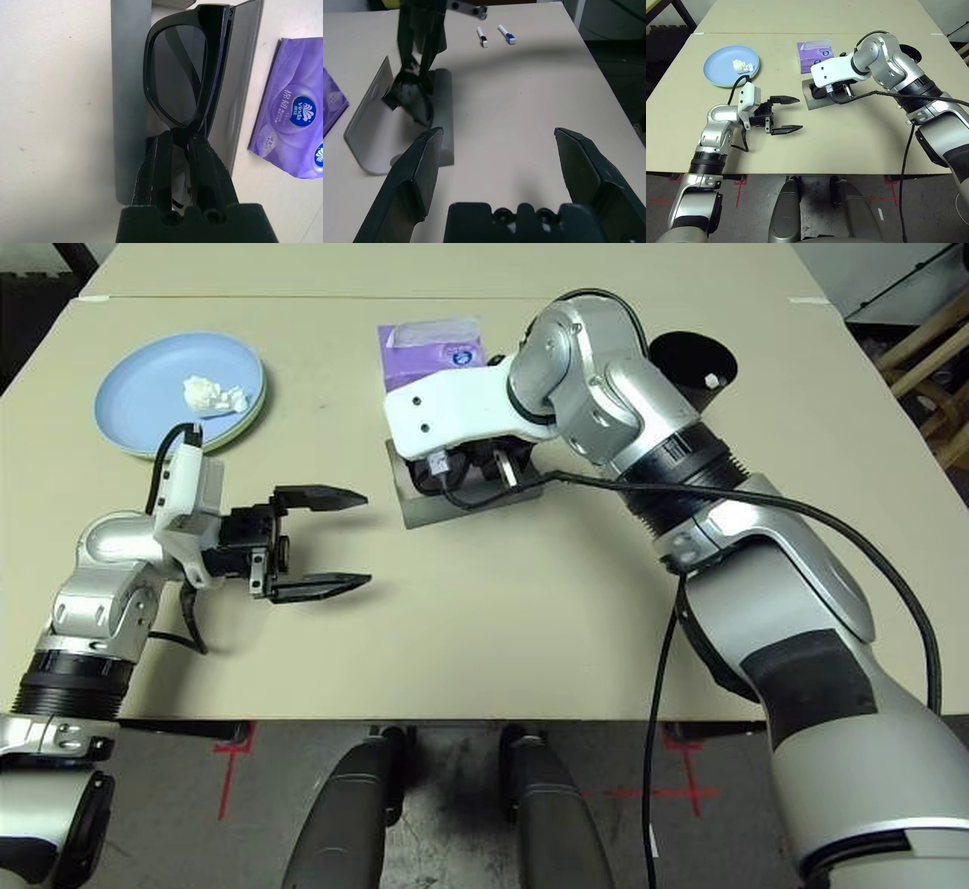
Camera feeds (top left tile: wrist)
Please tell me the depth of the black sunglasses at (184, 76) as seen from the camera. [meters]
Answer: 0.114 m.
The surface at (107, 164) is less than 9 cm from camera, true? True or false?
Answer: False.
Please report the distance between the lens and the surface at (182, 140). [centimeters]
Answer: 12.2 cm.
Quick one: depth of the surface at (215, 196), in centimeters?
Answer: 7.5 cm.
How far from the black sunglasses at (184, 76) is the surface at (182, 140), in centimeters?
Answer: 3.8 cm.
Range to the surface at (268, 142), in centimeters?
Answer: 19.7 cm.
